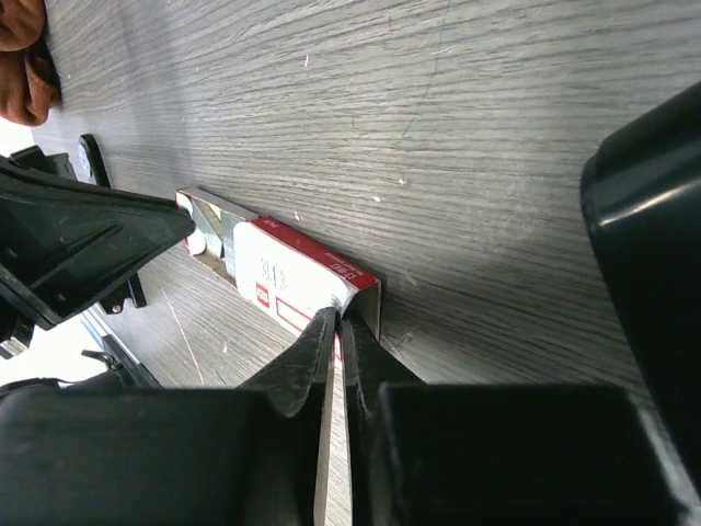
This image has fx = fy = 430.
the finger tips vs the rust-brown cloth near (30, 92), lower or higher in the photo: lower
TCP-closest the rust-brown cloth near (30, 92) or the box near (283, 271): the box
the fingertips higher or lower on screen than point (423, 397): higher
